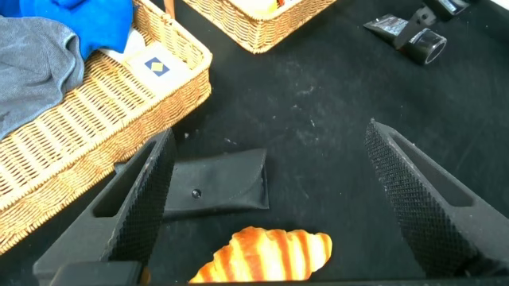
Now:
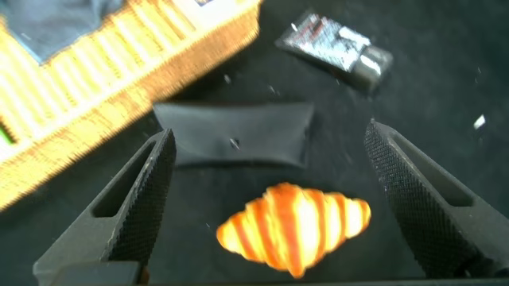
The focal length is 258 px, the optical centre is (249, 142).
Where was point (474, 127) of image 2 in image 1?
hidden
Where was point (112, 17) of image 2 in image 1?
[75, 91]
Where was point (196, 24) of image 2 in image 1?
[153, 90]
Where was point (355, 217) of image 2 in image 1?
[318, 250]
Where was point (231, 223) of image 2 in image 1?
[199, 274]
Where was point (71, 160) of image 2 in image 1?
[27, 232]
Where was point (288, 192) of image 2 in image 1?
[252, 235]
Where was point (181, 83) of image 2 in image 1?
[143, 144]
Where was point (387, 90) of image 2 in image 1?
[330, 131]
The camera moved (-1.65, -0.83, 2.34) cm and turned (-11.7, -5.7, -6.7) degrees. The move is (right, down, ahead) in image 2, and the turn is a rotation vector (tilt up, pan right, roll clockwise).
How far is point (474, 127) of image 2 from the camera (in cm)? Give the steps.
Match in image 1: hidden, so can't triangulate
Depth: about 31.7 cm
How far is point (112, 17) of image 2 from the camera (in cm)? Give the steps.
Match in image 1: (75, 91)
Lens distortion: small
With the camera's turn undone = (75, 91) rotated by (11.7, 5.7, 6.7) degrees = (110, 19)
Parallax in x = 110 - 112 = -2 px, too small to triangulate
Depth: about 31.8 cm
